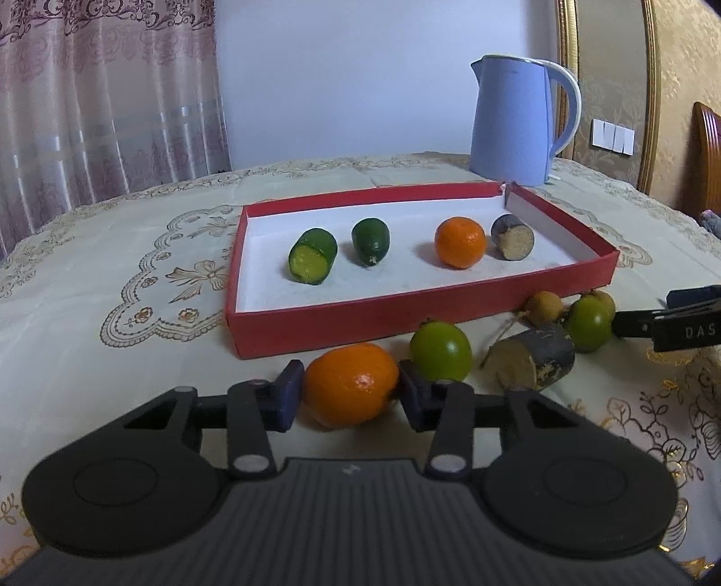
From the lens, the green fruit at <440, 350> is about 15.4 cm away.
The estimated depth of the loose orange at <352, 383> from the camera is 12.2 cm.
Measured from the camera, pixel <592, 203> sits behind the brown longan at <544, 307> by 24.4 cm.
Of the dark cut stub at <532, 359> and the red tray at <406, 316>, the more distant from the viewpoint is the red tray.
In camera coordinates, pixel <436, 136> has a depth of 106.4 cm.
